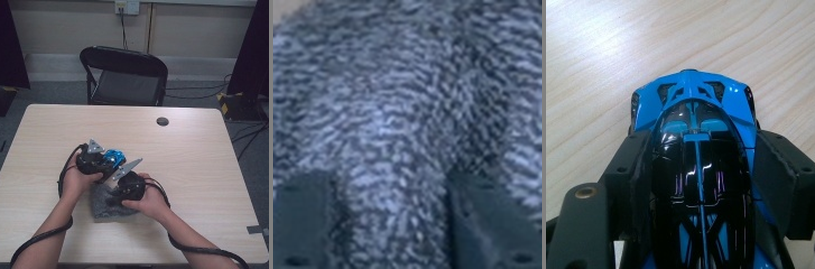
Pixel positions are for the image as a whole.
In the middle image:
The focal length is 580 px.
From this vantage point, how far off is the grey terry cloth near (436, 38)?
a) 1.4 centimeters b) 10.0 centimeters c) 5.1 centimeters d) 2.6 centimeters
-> b
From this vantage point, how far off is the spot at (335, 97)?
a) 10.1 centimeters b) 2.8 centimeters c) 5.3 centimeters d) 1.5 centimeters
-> a
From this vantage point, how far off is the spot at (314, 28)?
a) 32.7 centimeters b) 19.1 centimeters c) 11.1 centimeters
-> c
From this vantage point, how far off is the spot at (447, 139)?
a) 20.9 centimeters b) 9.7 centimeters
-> b
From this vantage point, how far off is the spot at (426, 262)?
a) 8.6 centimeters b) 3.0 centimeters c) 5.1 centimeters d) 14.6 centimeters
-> a
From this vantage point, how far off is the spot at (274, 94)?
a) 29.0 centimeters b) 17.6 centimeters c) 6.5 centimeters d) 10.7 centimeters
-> d
